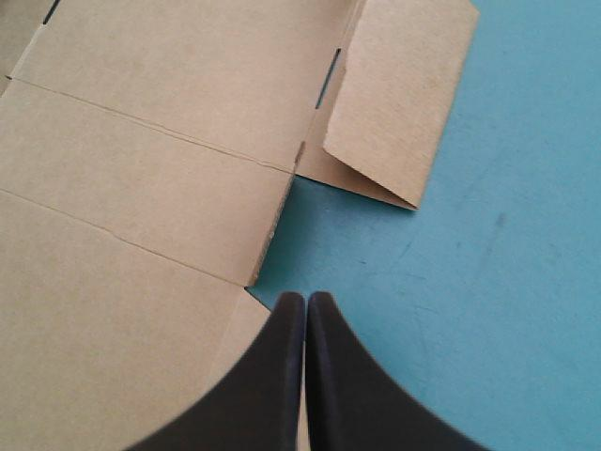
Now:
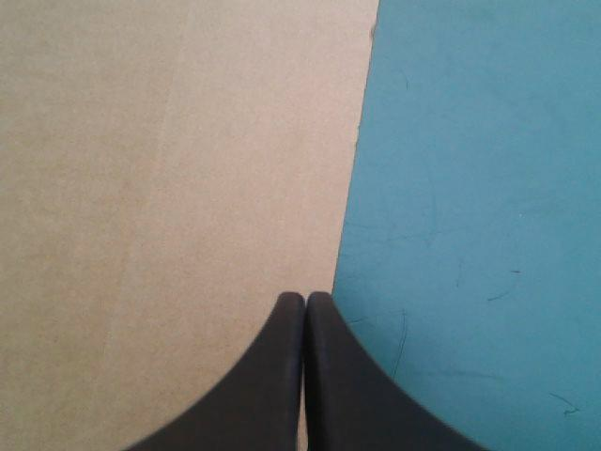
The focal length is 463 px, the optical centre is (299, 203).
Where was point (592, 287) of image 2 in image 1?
out of view
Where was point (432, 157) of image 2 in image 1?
out of view
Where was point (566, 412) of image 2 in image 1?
out of view
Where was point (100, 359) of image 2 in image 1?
out of view
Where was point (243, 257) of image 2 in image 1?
out of view
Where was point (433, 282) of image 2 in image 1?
out of view
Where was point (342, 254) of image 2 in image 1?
out of view
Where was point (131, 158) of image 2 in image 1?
hidden
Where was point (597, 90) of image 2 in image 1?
out of view
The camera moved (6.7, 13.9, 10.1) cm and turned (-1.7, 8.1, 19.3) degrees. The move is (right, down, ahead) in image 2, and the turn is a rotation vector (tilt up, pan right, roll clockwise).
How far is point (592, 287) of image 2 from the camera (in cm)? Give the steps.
Same point in image 1: out of view, so can't triangulate
Depth: about 21.6 cm
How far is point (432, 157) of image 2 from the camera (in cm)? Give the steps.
Same point in image 1: out of view, so can't triangulate
Depth: about 23.2 cm
